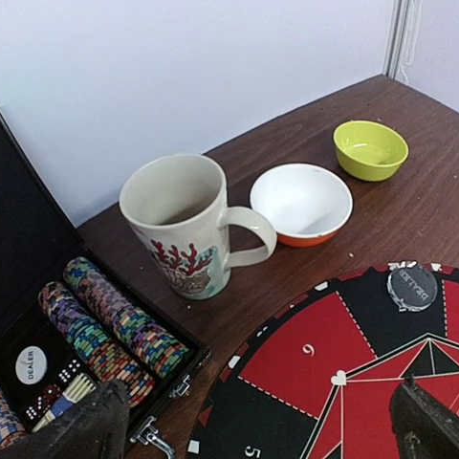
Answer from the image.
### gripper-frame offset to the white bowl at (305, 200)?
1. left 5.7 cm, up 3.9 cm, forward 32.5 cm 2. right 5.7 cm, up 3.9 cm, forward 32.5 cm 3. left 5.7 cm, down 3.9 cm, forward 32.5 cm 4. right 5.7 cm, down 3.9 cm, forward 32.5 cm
4

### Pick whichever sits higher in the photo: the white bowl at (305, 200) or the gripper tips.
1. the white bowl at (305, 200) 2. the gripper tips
1

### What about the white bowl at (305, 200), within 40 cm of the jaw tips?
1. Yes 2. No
1

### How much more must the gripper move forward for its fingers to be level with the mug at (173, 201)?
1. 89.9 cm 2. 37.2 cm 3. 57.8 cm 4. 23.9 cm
4

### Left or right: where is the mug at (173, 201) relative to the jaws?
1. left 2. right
1

